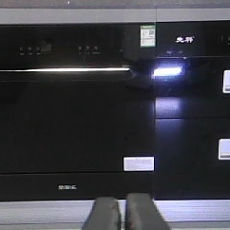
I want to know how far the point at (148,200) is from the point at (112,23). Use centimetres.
129.1 cm

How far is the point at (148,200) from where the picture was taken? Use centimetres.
11.1 cm

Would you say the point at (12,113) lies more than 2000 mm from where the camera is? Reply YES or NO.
NO

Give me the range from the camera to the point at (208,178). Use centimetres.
157.2 cm

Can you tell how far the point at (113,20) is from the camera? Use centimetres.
136.5 cm

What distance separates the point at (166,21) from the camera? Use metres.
1.364 m

